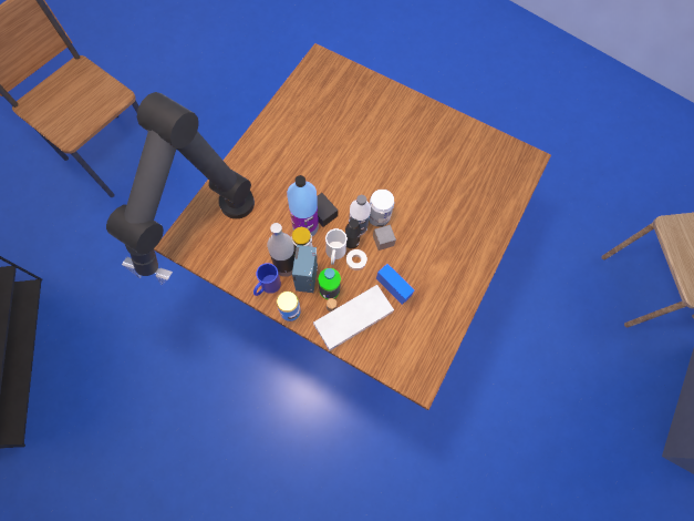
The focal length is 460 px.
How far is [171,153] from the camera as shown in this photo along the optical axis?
1.076 meters

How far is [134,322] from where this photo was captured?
2.331m

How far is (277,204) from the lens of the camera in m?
1.613

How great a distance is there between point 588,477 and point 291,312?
1.738 metres

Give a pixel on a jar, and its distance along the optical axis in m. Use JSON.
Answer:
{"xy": [381, 207], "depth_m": 1.478}

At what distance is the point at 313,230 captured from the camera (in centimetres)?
153.5

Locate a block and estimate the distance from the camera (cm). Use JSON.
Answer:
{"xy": [394, 284], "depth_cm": 145.6}

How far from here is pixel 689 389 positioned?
2.258 metres

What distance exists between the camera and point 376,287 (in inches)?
58.21

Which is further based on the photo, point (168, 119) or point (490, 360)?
point (490, 360)

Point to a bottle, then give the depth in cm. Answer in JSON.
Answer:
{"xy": [303, 205], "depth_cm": 135.2}

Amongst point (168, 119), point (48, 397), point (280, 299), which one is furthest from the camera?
point (48, 397)

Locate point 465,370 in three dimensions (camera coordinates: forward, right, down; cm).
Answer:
(230.7, 59.1, 55.1)

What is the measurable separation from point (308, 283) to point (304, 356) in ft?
3.233

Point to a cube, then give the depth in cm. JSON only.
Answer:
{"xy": [384, 237], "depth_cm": 152.0}

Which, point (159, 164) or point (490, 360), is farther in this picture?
point (490, 360)

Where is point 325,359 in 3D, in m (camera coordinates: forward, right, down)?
(2.300, -0.106, 0.494)

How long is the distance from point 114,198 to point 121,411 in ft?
3.773

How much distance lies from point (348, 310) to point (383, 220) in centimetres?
33.0

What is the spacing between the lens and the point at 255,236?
156.7cm

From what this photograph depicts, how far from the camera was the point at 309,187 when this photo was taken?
1334 mm
